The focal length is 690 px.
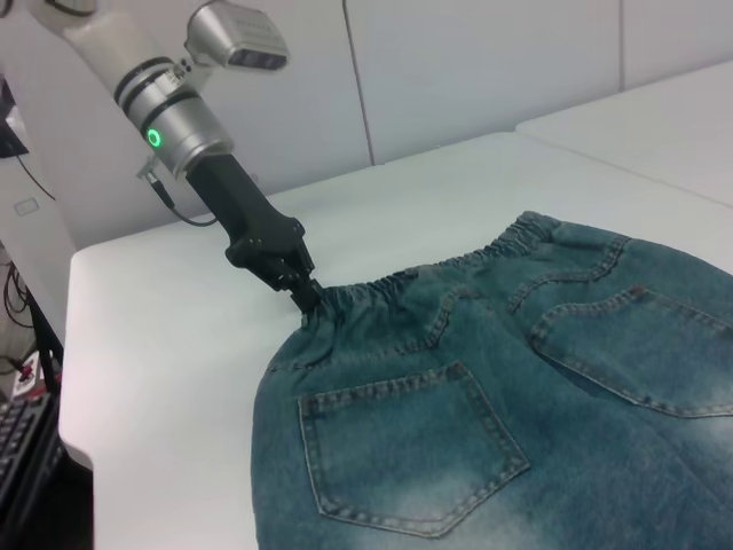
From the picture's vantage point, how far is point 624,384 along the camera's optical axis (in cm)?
42.2

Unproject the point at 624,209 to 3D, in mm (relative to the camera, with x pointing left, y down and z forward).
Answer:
(-231, -63, 644)

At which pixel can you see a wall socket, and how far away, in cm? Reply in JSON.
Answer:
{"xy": [25, 207], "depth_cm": 164.2}

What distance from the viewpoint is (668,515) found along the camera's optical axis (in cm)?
33.2

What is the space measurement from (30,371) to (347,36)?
1.773 metres

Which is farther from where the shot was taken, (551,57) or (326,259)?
(551,57)

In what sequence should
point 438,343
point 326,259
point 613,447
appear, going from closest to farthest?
point 613,447 < point 438,343 < point 326,259

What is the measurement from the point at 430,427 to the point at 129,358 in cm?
28.0

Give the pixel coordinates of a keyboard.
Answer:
(18, 440)

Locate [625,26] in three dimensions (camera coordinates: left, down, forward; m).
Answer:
(-0.339, -0.336, 0.942)

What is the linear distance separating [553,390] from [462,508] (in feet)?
0.331

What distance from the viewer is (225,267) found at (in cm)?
70.8

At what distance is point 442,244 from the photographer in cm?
65.1

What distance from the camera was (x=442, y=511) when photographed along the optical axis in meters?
0.368

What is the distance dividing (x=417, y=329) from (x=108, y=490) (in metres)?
0.235

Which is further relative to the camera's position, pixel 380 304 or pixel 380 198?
pixel 380 198

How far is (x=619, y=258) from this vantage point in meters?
0.552

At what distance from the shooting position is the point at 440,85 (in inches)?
35.09

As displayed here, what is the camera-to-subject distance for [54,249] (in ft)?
5.590
